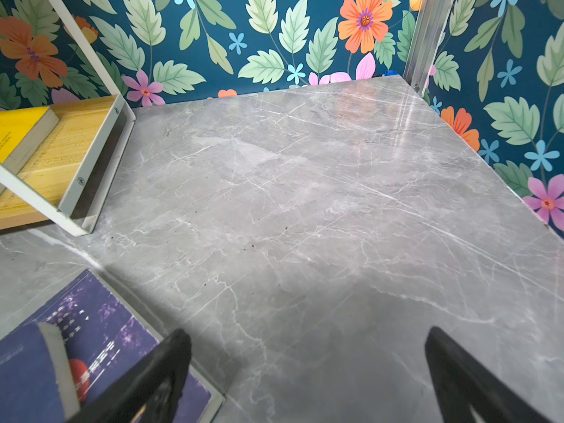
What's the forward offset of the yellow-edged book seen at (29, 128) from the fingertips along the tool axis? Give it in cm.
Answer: 19.1 cm
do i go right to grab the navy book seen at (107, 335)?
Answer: no
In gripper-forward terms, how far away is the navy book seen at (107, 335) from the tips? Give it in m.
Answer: 0.039 m
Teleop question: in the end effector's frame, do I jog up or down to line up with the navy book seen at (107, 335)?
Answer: down
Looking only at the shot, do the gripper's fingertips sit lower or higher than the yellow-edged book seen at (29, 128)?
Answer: lower
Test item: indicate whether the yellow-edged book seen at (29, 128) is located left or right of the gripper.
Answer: left
